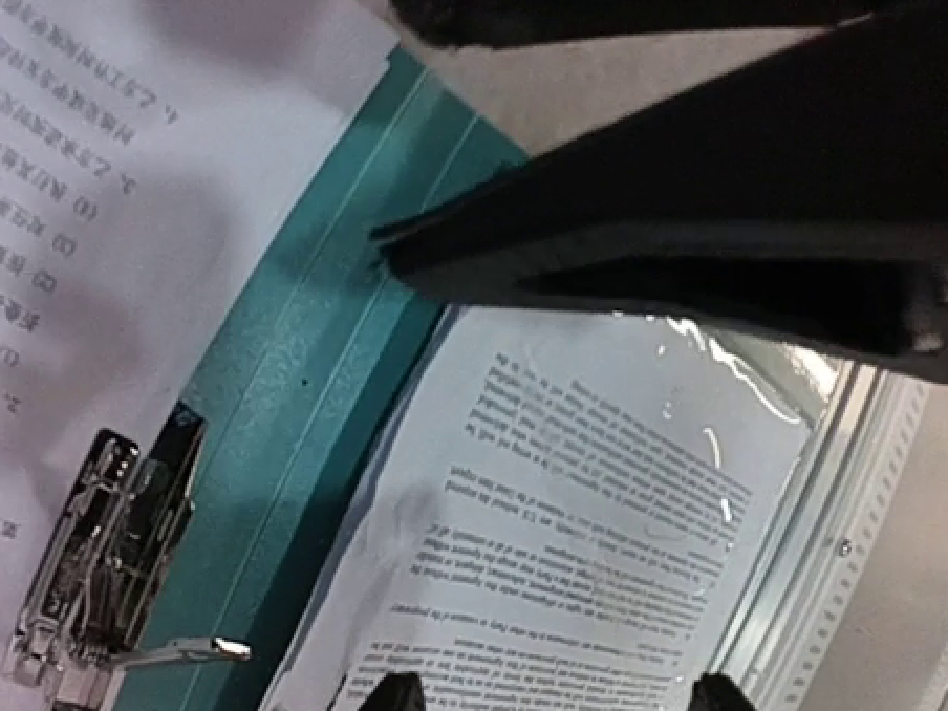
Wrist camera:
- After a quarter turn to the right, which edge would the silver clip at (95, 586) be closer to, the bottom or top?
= top
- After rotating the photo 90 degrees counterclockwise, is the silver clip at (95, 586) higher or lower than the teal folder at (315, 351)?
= lower
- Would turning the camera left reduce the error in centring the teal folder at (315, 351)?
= yes
